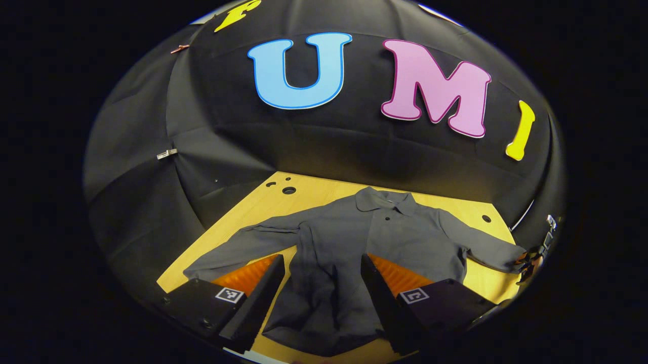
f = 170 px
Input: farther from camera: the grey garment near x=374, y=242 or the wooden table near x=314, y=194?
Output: The wooden table, it's more distant.
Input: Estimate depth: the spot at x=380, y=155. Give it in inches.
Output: 20.0 in or so.
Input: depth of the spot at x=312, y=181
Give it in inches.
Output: Maybe 27.0 in.
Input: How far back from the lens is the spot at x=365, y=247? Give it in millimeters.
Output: Close to 361 mm.
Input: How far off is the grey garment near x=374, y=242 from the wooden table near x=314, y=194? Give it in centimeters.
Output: About 30.4 cm.
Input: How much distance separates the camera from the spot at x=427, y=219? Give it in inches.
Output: 17.0 in from the camera.
